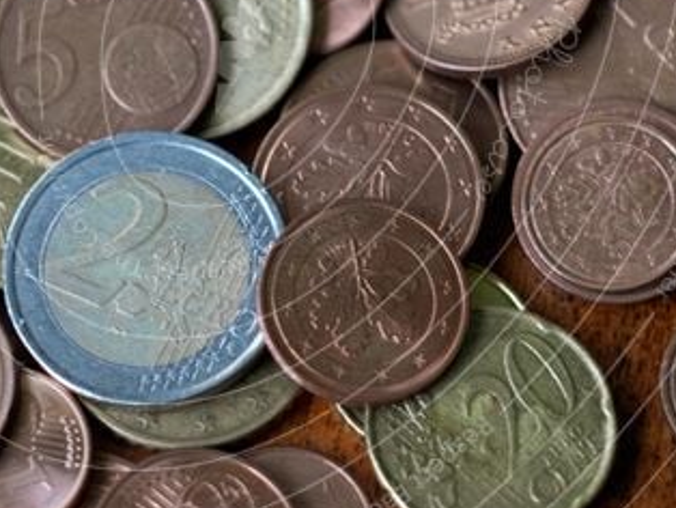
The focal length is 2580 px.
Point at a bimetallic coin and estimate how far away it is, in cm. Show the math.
Position in the image: (141, 267)
Opposite edges: (69, 386), (214, 147)
Size in the image = √((214 - 69)² + (386 - 147)²) = 280 px
Physical size ≈ 2.5 cm
Distance = focal length × physical size / size in the image = 2580 × 2.5 / 280 = 23.0 cm
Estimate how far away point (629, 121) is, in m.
0.240
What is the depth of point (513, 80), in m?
0.244
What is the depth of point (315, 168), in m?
0.239
